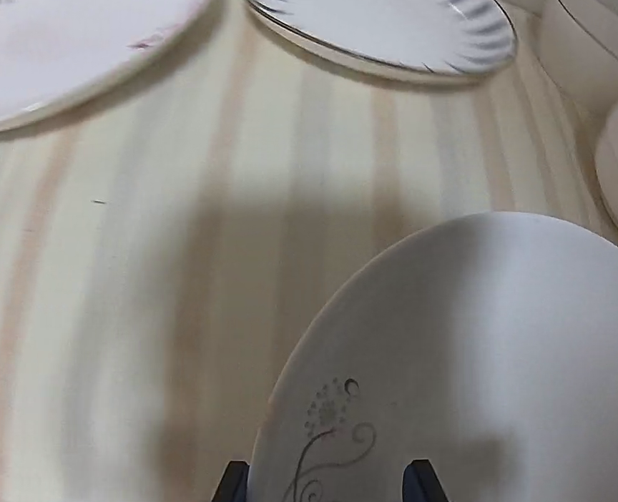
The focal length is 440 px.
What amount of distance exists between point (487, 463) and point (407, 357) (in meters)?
0.051

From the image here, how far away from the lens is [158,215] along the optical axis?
0.598ft

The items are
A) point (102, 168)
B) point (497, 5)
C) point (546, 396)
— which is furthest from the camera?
point (497, 5)

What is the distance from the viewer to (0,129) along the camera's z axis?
18.6 centimetres

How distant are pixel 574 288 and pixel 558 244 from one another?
0.020 meters

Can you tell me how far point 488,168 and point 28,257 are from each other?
0.774 feet

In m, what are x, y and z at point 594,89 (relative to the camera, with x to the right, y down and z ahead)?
(0.210, -0.137, 0.267)

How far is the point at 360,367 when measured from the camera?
0.124m

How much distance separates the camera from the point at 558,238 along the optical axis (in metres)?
0.143

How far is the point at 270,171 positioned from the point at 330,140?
37 millimetres

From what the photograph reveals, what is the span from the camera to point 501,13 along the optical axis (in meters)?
0.281

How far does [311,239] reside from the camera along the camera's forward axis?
0.618 feet

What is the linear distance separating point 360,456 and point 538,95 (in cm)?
28.7

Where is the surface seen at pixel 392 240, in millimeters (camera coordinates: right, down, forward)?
(37, -5, 196)

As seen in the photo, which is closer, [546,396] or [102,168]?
[546,396]

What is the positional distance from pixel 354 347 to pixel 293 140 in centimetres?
12.4

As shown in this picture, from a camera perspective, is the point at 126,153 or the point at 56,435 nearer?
the point at 56,435

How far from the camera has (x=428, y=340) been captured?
13.9 centimetres

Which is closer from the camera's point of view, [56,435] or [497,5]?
[56,435]

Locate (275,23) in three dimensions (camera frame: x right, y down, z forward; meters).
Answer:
(-0.020, -0.135, 0.230)

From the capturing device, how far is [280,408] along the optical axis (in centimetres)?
10.2

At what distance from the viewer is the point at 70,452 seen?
0.434ft

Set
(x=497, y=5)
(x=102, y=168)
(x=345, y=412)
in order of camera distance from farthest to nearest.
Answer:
1. (x=497, y=5)
2. (x=102, y=168)
3. (x=345, y=412)
